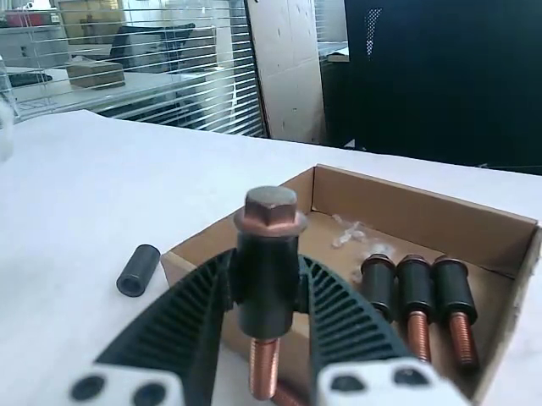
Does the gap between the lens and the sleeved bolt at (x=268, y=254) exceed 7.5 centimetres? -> yes
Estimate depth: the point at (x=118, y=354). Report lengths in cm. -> 8
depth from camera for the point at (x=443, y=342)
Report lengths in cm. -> 20
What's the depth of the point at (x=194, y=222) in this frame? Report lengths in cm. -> 33
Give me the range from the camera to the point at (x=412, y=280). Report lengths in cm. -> 21
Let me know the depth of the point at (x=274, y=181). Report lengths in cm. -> 41
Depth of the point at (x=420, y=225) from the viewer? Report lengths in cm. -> 27
